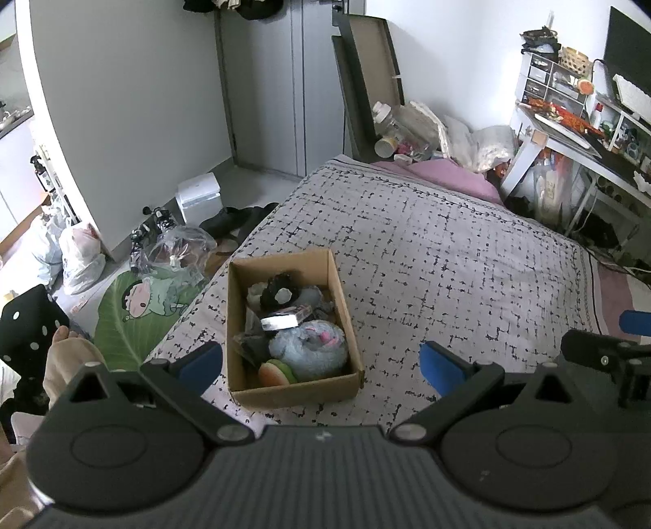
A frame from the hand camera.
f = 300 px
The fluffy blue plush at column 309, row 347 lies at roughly 0.37 m from the camera.
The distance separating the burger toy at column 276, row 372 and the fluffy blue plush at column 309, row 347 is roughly 0.05 m.
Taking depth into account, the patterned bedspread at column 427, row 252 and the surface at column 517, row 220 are 0.28 m apart.
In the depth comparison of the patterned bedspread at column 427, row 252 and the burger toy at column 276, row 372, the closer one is the burger toy.
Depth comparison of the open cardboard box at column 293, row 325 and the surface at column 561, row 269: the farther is the surface at column 561, row 269.
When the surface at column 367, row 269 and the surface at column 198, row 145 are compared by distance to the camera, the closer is the surface at column 367, row 269.
